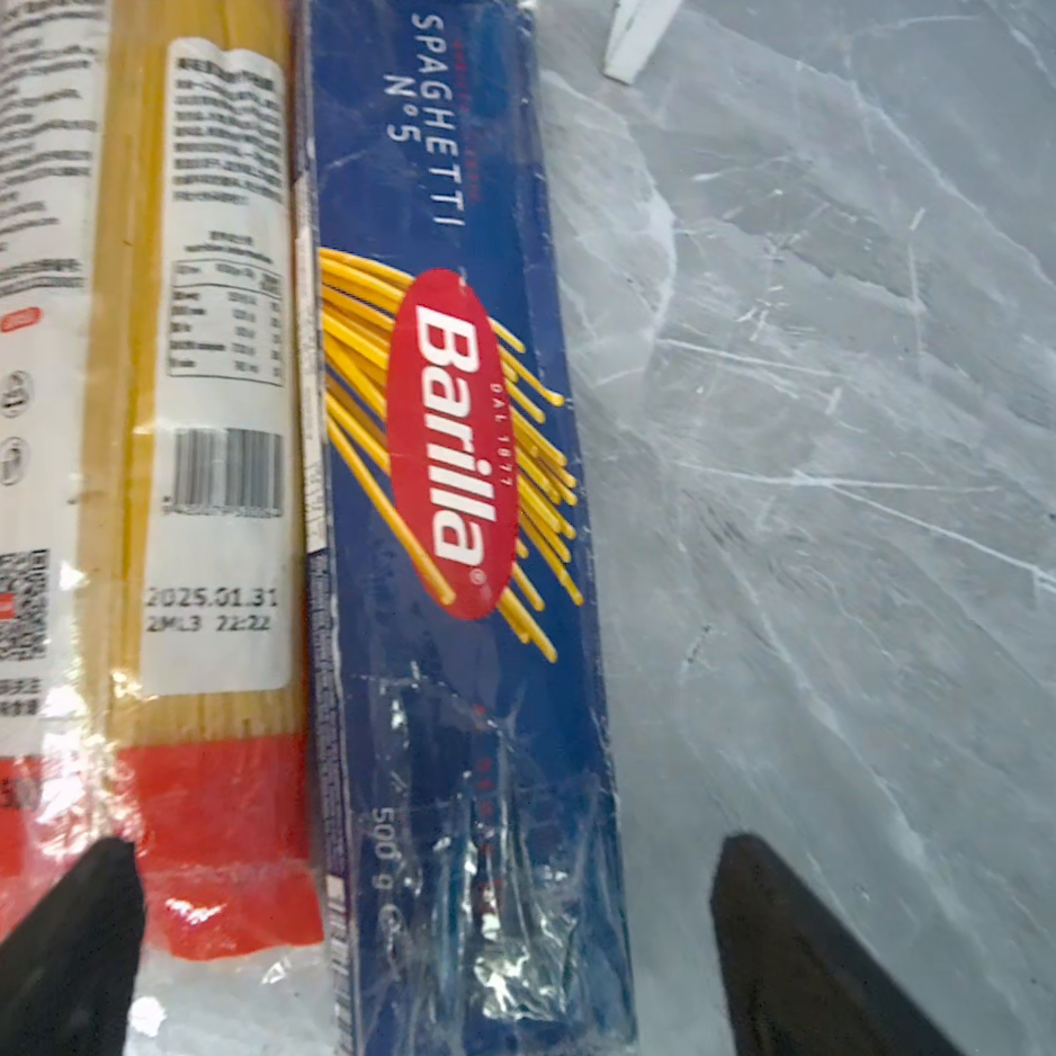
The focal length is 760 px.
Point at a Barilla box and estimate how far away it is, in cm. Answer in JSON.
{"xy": [455, 640], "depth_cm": 17.1}
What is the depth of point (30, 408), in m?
0.18
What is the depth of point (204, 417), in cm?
18.5
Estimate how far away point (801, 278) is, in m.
0.27
